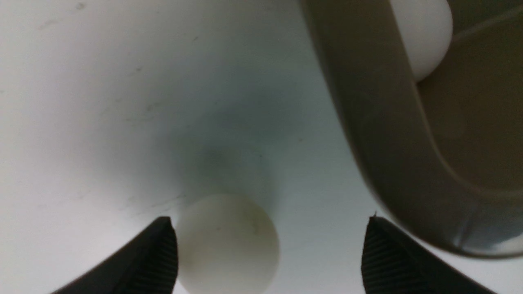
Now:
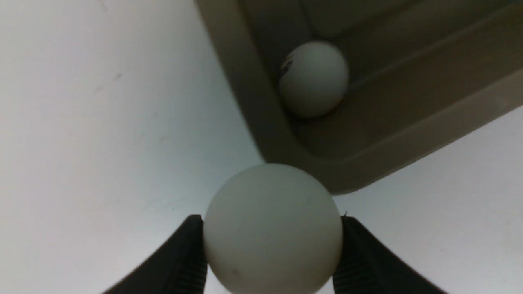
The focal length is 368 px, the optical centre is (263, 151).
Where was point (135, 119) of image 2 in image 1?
[120, 60]
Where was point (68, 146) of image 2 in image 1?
[10, 98]
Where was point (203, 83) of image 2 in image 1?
[229, 11]
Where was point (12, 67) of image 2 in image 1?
out of view
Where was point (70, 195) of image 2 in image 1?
[14, 174]
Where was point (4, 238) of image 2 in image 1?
out of view
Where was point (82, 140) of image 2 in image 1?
[34, 89]
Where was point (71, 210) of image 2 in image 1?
[18, 197]
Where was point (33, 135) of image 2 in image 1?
out of view
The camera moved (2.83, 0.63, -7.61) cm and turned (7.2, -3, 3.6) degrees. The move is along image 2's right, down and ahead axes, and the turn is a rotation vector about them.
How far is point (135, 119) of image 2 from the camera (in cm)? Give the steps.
Same point in image 1: (120, 60)
Lens distortion: small
Without the rotation = (120, 60) rotated by (-7.2, 3, -3.6) degrees = (141, 117)
Parallax in x = 141 − 135 = 6 px, too small to triangulate
Depth ≈ 22.2 cm
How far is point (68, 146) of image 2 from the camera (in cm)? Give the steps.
Same point in image 1: (10, 98)
Lens distortion: small
Without the rotation = (10, 98) rotated by (-7.2, 3, -3.6) degrees = (38, 160)
Parallax in x = 38 − 68 = -30 px
Pixels from centre = 38 − 263 = -225 px
Depth = (focal length × move right − pixels from centre × move ahead) ÷ parallax = (368 × 2.83 − (-225) × (-7.61)) ÷ (-30) = (1041.44 − 1712.25) ÷ (-30) = -670.81 ÷ (-30) = 22.4 cm
